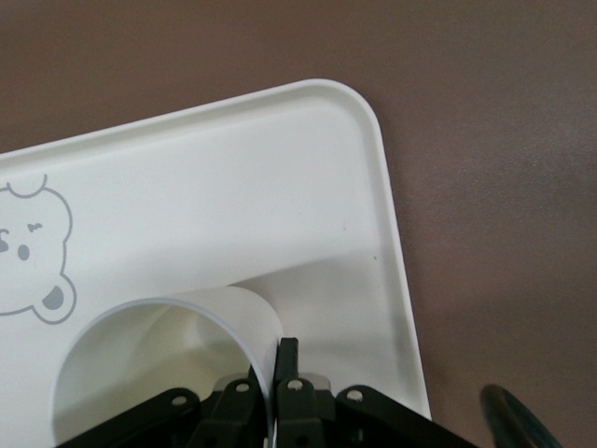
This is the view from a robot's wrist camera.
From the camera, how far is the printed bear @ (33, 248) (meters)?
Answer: The depth is 0.219 m.
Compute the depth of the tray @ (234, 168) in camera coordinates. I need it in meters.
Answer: 0.199 m, roughly.
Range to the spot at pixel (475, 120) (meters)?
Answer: 0.182 m.
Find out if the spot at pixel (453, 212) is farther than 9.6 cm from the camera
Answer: Yes
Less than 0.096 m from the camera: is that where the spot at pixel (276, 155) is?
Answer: No
